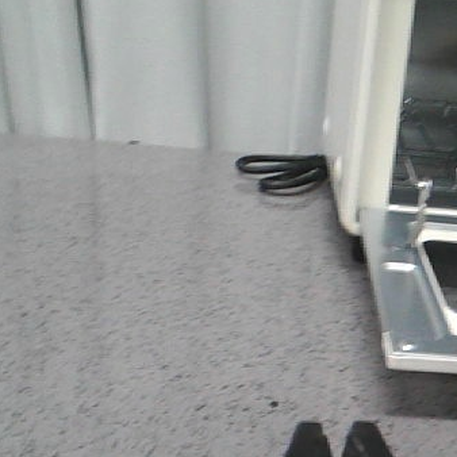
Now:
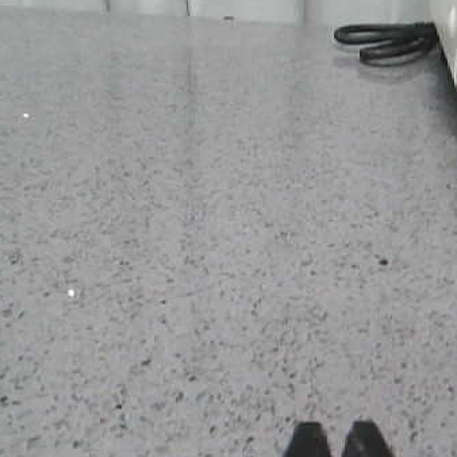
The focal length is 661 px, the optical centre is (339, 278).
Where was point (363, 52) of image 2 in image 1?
[262, 181]
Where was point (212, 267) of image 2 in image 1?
[106, 415]
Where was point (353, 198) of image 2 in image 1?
[248, 335]
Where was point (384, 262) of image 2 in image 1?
[274, 404]
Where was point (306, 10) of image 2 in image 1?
[210, 137]
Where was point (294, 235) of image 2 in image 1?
[189, 378]
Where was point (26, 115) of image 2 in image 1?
out of view
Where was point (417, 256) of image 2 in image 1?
[305, 396]
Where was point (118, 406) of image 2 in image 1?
out of view
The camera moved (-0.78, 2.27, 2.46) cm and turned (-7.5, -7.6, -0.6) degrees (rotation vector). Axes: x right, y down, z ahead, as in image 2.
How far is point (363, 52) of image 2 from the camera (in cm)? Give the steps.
Match in image 1: (262, 181)
Lens distortion: small
Without the rotation = (262, 181) rotated by (7.5, 7.6, 0.6) degrees = (351, 91)
Disparity in y = 91 - 52 = 39 px
Pixels from centre = 91 - 278 = -187 px
Depth = (focal length * move down - pixels from centre * move ahead) / disparity = (661 * 2.27 - (-187) * 2.46) / 39 = (1500.47 - (-460.02)) / 39 = 1960.49 / 39 = 50.3 cm
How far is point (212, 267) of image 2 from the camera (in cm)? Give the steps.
Match in image 1: (106, 415)
Lens distortion: small
Without the rotation = (106, 415) rotated by (7.5, 7.6, 0.6) degrees = (203, 321)
Disparity in y = 321 - 267 = 54 px
Pixels from centre = 321 - 278 = 43 px
Depth = (focal length * move down - pixels from centre * move ahead) / disparity = (661 * 2.27 - 43 * 2.46) / 54 = (1500.47 - 105.78) / 54 = 1394.69 / 54 = 25.8 cm
